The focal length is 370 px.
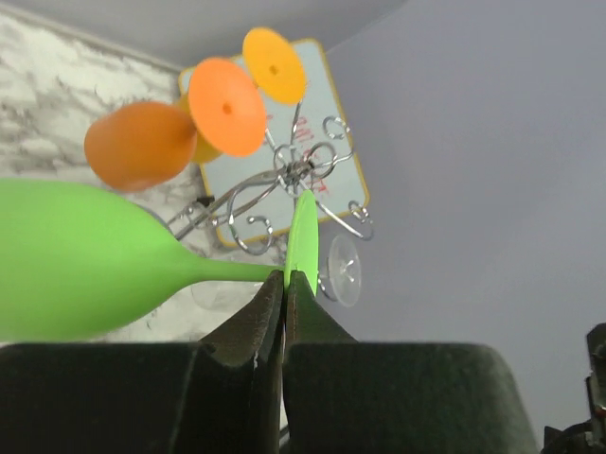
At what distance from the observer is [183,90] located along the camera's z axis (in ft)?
2.27

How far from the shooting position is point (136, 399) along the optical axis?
3.1cm

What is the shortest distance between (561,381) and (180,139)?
0.70 metres

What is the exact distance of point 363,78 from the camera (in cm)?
79.6

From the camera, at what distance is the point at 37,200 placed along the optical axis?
13.2 centimetres

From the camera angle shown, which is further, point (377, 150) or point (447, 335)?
point (377, 150)

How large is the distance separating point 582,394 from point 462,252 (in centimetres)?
29.7

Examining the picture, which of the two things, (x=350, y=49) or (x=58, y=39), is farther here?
(x=350, y=49)

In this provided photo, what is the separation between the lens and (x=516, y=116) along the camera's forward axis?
632 mm

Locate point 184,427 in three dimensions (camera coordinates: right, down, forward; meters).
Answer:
(-0.011, 0.018, 0.034)

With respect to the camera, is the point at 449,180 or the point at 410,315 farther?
the point at 410,315

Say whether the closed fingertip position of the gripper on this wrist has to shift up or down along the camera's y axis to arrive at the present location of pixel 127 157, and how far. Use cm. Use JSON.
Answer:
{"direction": "up", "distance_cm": 8.5}

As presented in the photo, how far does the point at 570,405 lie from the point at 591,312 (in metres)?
0.17

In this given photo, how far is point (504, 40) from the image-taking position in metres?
0.64

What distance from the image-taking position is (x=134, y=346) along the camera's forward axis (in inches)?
1.33

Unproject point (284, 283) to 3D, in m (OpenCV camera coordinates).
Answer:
(-0.008, 0.018, 0.129)

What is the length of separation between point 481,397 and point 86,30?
2.453ft

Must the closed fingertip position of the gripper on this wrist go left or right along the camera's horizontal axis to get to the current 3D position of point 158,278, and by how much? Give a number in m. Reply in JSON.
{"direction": "left", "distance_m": 0.050}

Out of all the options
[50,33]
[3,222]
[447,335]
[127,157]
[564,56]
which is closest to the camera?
[3,222]

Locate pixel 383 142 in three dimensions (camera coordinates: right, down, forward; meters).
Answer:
(0.163, -0.188, 0.779)

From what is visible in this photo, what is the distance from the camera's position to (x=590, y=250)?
1.916 ft

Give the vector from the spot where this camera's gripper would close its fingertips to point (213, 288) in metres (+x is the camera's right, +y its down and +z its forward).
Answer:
(-0.156, 0.082, 0.502)

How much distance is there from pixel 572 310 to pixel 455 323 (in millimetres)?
192

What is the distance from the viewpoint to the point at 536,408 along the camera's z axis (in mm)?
646

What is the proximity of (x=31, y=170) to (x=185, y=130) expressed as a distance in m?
0.29

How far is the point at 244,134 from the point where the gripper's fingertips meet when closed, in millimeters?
179

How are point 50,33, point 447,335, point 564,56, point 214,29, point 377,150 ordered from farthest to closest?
point 377,150 > point 447,335 > point 214,29 > point 564,56 > point 50,33
